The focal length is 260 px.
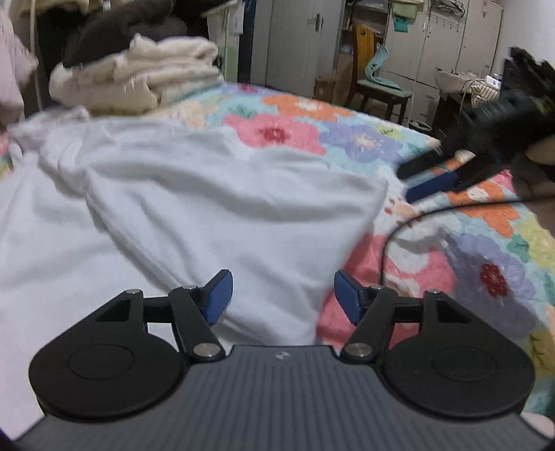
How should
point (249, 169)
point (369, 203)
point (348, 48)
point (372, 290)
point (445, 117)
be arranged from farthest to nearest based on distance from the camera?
point (348, 48), point (445, 117), point (249, 169), point (369, 203), point (372, 290)

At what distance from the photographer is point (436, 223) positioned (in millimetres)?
276

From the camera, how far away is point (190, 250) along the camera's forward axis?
181 mm

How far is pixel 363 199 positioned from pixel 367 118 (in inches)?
13.92

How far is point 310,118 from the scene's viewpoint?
450mm

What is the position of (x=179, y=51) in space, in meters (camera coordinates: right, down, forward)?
(-0.209, -0.337, 0.425)

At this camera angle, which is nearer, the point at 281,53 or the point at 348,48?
the point at 348,48

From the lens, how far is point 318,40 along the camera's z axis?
2.302 m

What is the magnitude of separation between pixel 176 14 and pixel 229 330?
155.3 cm

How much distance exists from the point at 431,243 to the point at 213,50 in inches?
22.63

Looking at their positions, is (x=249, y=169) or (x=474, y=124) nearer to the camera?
(x=474, y=124)

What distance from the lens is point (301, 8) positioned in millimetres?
2153

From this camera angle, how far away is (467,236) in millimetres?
266

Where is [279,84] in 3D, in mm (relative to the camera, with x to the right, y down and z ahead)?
(-23, -1588, 2867)

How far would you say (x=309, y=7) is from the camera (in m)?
2.111

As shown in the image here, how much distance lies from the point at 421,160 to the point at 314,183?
10.0cm

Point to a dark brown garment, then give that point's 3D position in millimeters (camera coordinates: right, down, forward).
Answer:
(117,31), at (-316, -357, 330)

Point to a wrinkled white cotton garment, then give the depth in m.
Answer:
(194, 194), 0.234 m

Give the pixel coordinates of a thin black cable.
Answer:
(398, 228)

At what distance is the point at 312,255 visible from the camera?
190mm
